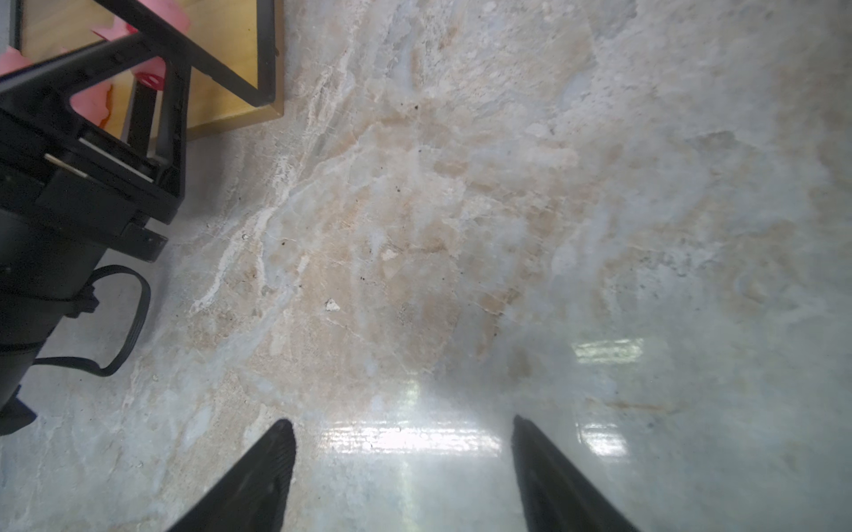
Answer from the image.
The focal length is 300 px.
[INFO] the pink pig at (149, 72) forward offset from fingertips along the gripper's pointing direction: 5.3 inches
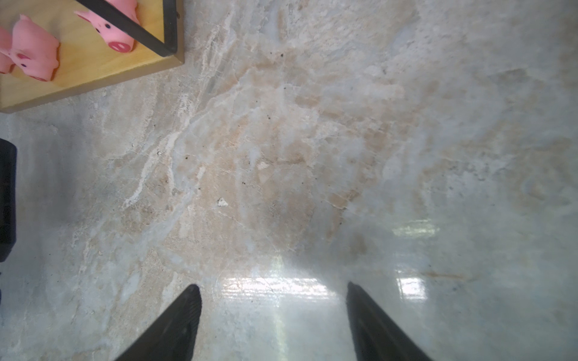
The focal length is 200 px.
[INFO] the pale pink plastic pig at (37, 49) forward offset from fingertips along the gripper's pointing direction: 6.5 inches
